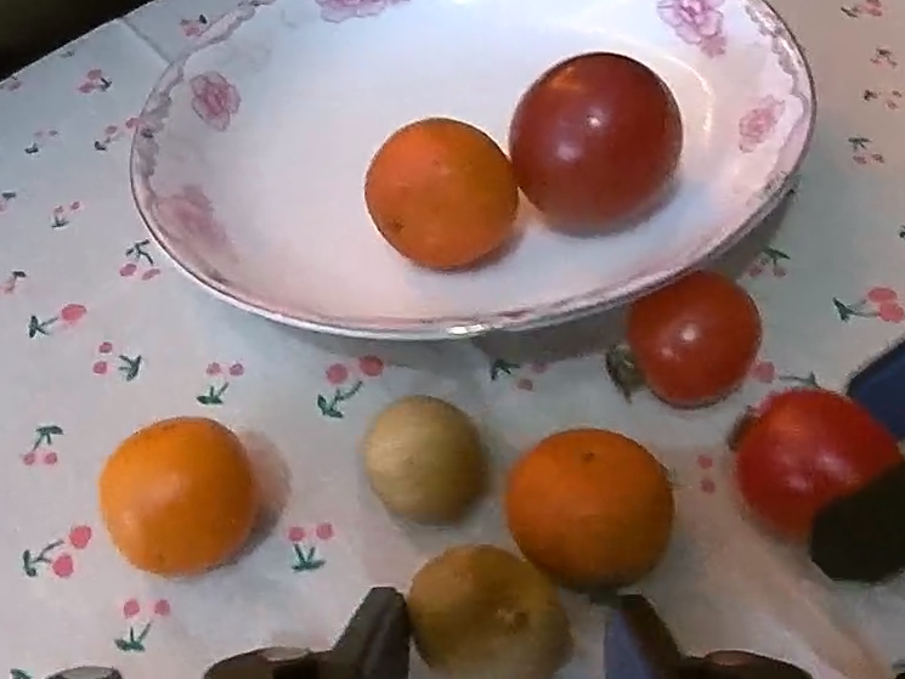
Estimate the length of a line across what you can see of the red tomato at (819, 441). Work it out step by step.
Physical size: about 2.9 cm
Edges: (745, 502), (861, 407)
Size in the image = sqrt((861 - 745)^2 + (502 - 407)^2) = 150 px
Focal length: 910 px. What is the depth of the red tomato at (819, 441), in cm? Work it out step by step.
Depth = focal length * physical size / size in the image = 910 * 2.9 / 150 = 17.6 cm
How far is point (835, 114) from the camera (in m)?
0.26
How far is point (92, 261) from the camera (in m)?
0.24
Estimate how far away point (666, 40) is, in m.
0.26
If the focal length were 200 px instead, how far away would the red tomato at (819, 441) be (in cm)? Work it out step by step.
Depth = focal length * physical size / size in the image = 200 * 2.9 / 150 = 3.9 cm
